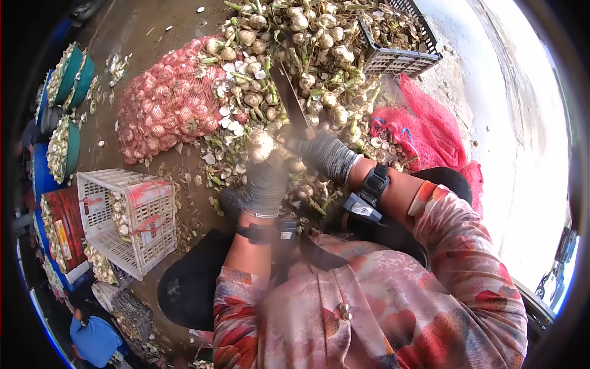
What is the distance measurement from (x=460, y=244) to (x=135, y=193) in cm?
79.5

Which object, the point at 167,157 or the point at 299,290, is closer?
the point at 299,290

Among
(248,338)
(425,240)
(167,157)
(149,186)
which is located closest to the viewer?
(248,338)

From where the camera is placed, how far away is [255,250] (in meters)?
0.321

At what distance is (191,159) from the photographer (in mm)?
666

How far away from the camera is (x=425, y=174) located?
0.334 meters

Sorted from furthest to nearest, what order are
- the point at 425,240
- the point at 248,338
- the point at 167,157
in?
the point at 167,157, the point at 425,240, the point at 248,338

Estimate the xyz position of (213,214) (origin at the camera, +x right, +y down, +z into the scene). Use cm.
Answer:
(-33.1, 10.4, 70.2)

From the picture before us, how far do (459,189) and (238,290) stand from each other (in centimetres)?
44.4

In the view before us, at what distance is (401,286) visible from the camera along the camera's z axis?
17.2 cm

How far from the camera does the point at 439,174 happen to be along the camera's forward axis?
307 mm

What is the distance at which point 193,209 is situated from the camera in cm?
69.8

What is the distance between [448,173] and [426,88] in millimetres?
556

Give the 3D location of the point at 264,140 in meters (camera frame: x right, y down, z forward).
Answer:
(-0.049, -0.074, 0.286)

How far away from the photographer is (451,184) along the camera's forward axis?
27.3 centimetres

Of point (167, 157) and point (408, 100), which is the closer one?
point (408, 100)

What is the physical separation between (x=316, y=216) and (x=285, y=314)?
1.644ft

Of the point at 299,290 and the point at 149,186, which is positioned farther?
the point at 149,186

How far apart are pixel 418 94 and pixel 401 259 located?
0.659 meters

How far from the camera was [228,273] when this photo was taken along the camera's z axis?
29.4 centimetres

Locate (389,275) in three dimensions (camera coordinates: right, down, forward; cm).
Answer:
(11.6, 10.8, 19.6)

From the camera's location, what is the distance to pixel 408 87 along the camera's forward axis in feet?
1.801

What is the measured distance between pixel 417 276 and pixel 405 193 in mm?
129
